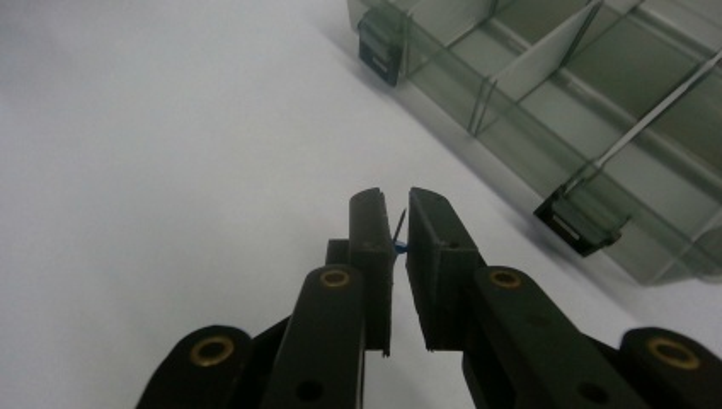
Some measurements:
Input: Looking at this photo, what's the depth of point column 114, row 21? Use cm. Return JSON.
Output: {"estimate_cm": 23.0}
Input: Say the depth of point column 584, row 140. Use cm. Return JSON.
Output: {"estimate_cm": 17.2}
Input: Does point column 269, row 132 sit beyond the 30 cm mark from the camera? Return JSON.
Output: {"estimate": false}
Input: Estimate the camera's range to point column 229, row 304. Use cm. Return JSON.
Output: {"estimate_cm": 16.0}
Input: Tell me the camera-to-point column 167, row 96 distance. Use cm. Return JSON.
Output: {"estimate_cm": 20.4}
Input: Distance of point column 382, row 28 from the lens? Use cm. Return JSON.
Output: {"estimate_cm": 16.8}
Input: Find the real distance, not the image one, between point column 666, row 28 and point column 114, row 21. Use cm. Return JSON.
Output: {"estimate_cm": 31.7}
